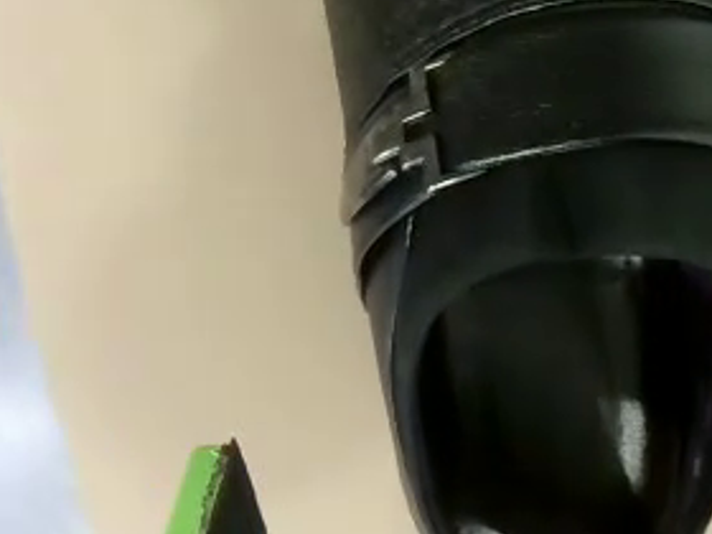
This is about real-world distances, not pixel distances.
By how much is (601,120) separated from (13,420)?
1440mm

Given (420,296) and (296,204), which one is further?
(296,204)

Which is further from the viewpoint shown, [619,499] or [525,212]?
[619,499]

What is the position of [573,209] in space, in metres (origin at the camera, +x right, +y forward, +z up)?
(0.032, 0.134, 0.008)

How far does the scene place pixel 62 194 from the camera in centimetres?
24.1

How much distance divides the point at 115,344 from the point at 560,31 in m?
0.17

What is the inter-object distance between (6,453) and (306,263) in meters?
1.37

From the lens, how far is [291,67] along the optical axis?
0.732 feet

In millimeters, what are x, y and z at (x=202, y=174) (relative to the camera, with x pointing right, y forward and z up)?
(-40, 237, 24)

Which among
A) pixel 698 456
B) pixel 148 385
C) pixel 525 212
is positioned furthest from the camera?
pixel 148 385

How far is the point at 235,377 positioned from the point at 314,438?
0.03m

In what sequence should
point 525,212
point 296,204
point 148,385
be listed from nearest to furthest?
point 525,212
point 296,204
point 148,385

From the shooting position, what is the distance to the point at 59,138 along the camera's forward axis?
234 mm

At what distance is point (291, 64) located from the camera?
22.3 cm

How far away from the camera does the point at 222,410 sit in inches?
10.55

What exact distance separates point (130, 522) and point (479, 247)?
19.5 cm

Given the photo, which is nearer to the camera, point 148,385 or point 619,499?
point 619,499

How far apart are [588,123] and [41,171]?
0.522 feet

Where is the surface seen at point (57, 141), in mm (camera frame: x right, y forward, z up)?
(-79, 235, 33)

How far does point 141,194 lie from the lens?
0.24m

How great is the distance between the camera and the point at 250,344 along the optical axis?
0.26 m

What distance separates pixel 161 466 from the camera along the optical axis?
27.9 centimetres

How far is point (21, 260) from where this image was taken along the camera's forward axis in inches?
9.85
